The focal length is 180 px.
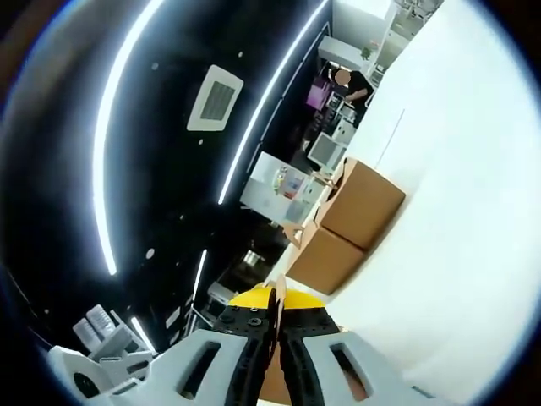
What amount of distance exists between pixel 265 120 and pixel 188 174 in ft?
9.188

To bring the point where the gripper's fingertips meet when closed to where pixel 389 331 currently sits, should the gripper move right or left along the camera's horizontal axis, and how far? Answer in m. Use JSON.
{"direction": "right", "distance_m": 0.085}

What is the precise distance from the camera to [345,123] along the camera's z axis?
2709 millimetres

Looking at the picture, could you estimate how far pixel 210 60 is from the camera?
158.7 cm

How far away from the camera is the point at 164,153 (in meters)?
1.920

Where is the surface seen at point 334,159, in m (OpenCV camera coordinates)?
(0.862, -0.640, 2.440)

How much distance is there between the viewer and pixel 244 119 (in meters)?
3.246

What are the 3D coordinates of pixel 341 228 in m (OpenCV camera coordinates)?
(0.086, 0.032, 0.216)

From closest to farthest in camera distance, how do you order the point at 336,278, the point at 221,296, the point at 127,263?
the point at 336,278
the point at 127,263
the point at 221,296

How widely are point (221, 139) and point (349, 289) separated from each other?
3225 mm

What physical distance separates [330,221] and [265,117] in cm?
471.7

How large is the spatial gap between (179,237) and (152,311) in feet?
7.818

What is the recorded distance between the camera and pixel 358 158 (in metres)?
0.530

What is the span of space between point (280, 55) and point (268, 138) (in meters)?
2.686

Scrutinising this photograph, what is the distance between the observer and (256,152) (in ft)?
16.861

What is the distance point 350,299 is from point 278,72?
4.155 meters

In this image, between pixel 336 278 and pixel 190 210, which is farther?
pixel 190 210

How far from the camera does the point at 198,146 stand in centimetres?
251.0

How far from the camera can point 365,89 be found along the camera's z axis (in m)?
1.662

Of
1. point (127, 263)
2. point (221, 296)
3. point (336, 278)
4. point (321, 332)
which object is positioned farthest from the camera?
point (221, 296)

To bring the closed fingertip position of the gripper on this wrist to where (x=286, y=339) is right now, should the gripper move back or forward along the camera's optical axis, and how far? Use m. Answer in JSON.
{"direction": "back", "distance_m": 0.070}

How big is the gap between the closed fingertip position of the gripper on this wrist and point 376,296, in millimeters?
104

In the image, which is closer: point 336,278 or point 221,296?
point 336,278

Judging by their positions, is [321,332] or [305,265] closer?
[321,332]

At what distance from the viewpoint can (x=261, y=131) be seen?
4.647 meters

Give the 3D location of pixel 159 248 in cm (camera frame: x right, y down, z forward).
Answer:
(-216.2, 83.8, 276.4)

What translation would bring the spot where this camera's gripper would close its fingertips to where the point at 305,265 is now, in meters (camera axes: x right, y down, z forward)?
(0.032, 0.031, 0.111)
